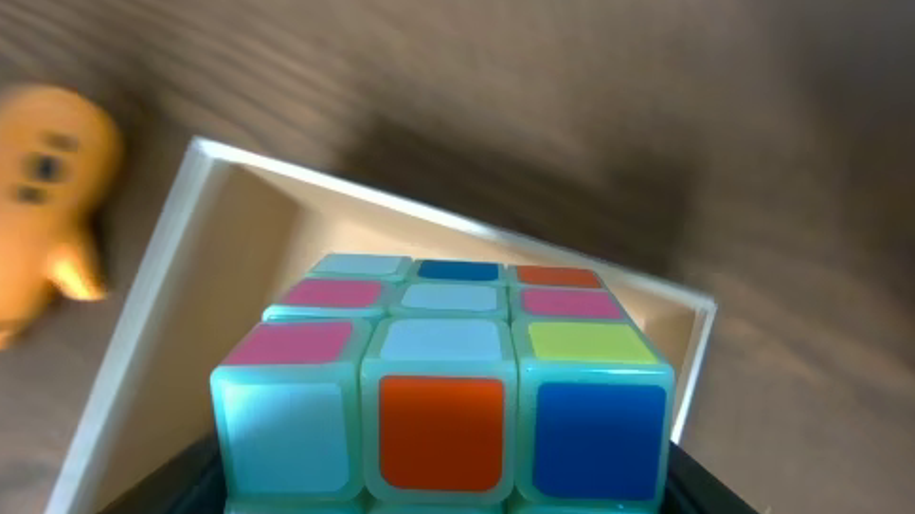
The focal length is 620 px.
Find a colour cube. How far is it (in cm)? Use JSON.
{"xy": [283, 382], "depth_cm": 7.3}
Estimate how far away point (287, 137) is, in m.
0.329
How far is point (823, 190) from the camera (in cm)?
28.6
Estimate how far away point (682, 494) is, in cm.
7.5
